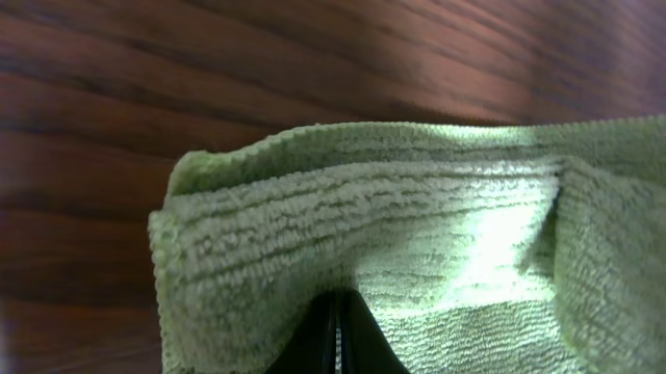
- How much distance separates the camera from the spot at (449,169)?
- The spot at (449,169) sits about 0.114 metres away.
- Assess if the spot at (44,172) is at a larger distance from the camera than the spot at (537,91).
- No.
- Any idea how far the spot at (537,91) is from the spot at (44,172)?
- Looks like 0.168 metres.
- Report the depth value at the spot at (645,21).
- That's 0.184 metres.
